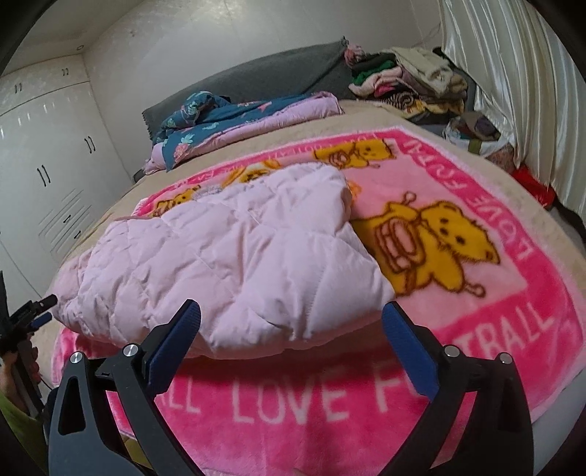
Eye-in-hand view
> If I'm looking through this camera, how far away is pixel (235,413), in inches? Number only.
6.7
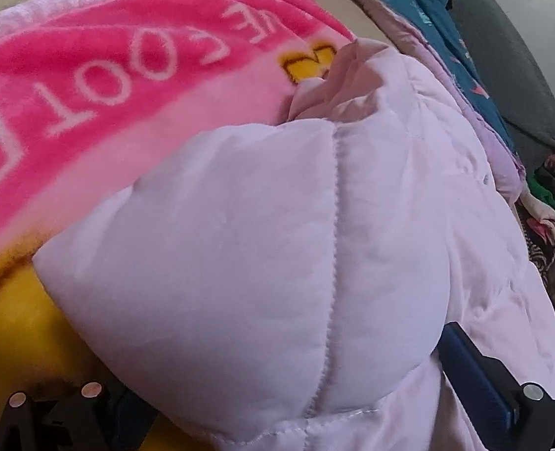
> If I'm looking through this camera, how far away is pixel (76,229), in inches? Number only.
2.7
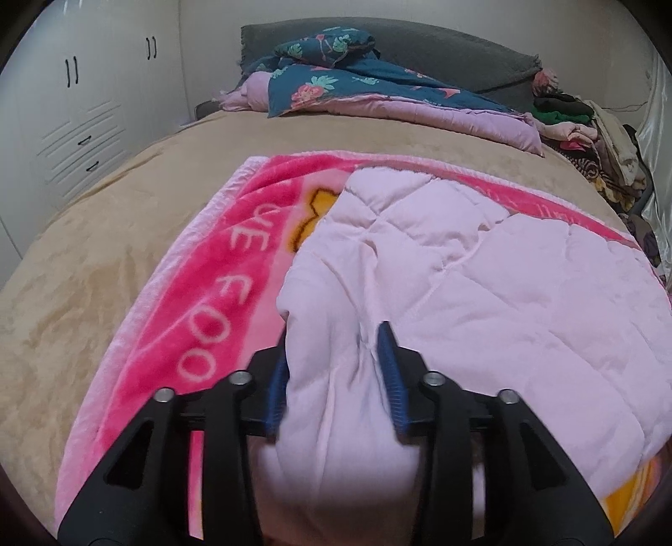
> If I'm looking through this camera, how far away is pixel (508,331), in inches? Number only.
4.7
